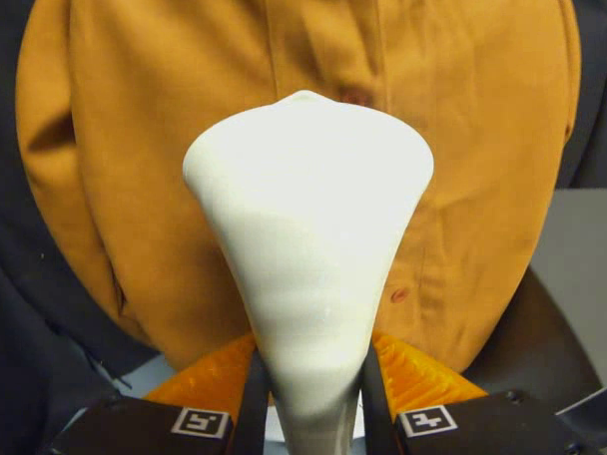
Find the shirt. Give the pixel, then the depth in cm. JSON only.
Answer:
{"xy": [189, 74], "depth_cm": 16.0}

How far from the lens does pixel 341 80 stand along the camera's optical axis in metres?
0.17

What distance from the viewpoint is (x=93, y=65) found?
0.15 meters

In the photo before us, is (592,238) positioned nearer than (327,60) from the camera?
No

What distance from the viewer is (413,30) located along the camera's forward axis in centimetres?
15.8

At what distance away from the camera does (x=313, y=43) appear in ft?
0.52

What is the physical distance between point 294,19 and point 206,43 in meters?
0.05

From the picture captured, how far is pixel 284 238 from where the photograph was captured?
0.10m

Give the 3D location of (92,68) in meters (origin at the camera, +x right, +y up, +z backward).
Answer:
(-0.136, 0.110, -0.150)

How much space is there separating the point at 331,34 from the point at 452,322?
31.1 cm

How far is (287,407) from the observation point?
0.12 m

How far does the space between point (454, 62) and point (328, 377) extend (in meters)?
0.22

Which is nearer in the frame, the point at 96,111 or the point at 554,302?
the point at 96,111

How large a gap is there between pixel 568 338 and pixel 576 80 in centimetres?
27.6

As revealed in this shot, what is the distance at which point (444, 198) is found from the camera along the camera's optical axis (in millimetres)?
226

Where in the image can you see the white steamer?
[309, 225]

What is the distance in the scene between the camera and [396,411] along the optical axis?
82 mm

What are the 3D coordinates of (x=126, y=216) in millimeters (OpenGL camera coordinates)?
(-128, 7, -212)

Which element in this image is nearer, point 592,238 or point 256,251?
point 256,251
